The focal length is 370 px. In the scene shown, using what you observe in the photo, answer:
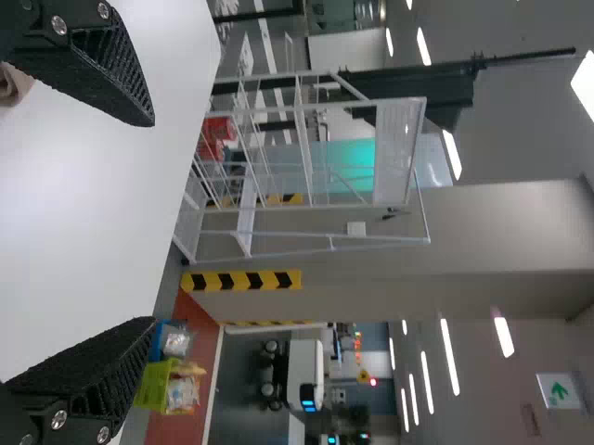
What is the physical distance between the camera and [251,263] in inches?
94.72

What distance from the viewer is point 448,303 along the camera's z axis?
2.524 m

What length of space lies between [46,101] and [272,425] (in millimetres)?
5254

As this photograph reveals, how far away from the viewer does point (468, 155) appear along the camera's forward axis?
475.0cm

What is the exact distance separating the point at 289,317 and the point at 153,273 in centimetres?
233.4

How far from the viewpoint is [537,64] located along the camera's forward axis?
297.3 centimetres

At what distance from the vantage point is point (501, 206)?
237.8 cm

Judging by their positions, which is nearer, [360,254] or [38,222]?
[38,222]

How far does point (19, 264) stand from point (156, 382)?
1.728 metres

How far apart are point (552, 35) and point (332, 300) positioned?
2684mm

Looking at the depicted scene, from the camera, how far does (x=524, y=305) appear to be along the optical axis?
2.507 metres

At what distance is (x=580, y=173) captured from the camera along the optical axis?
8.258 feet

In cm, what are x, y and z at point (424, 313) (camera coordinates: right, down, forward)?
(90.7, 69.1, 268.3)

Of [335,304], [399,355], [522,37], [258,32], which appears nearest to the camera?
[335,304]

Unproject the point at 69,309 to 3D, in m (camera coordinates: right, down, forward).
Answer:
(-0.254, 0.098, 0.397)

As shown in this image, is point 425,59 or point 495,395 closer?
point 495,395

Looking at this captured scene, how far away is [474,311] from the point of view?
263.7 cm

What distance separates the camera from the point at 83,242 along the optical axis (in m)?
0.425

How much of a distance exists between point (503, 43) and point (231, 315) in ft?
12.338

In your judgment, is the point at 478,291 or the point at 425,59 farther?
the point at 425,59

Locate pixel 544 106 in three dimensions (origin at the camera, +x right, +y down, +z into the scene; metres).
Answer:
(1.953, -0.922, 2.910)

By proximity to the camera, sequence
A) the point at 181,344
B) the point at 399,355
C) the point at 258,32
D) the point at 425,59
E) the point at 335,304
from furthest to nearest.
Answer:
the point at 399,355 > the point at 425,59 > the point at 258,32 > the point at 335,304 > the point at 181,344

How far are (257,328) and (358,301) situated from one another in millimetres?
1017
